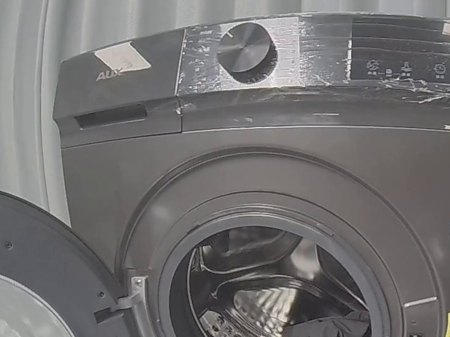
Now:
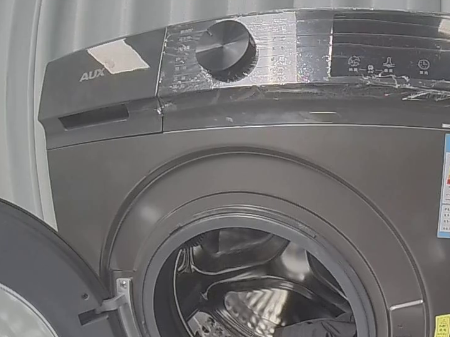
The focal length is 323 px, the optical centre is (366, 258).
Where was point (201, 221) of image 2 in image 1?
[220, 219]
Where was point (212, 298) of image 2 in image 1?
[222, 297]
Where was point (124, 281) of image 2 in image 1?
[139, 279]
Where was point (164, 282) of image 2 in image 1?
[179, 280]
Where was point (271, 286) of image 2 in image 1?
[280, 285]
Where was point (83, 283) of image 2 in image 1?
[99, 281]
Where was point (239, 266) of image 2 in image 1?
[248, 265]
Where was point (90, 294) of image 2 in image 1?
[106, 292]
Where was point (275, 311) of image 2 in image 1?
[283, 310]
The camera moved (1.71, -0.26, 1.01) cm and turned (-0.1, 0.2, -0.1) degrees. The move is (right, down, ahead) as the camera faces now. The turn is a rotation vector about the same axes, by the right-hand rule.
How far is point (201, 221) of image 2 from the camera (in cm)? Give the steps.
Match in image 1: (220, 219)
Lens distortion: too large to triangulate
Estimated depth ≈ 34.9 cm
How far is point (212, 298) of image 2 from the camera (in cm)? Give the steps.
Match in image 1: (222, 297)
Lens distortion: too large to triangulate
Estimated depth ≈ 72.4 cm
